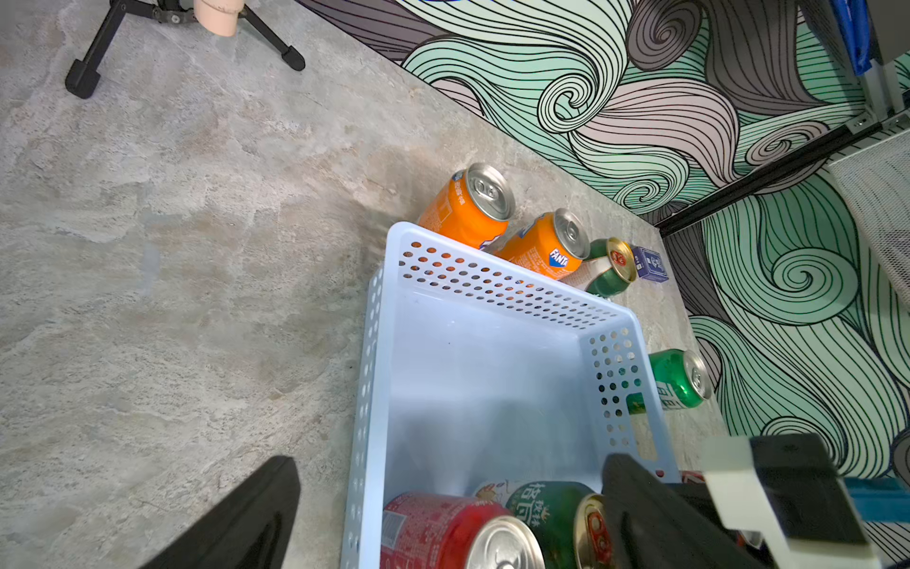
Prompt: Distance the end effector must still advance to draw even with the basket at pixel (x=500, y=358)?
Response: 22.4 cm.

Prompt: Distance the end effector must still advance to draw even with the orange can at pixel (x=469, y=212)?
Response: 19.9 cm.

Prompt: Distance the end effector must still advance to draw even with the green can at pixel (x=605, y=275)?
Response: 26.3 cm.

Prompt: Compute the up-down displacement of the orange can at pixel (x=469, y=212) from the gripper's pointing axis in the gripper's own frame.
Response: Up by 2.3 cm.

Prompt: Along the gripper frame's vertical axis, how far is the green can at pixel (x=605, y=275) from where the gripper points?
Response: Down by 6.0 cm.

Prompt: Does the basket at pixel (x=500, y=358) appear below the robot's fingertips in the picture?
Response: No.

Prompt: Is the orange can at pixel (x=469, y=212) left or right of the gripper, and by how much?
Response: Right by 1.7 cm.

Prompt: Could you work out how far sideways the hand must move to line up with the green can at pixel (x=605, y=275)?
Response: Right by 17.5 cm.

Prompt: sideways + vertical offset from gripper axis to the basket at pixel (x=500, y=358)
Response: Right by 5.8 cm, down by 13.8 cm.

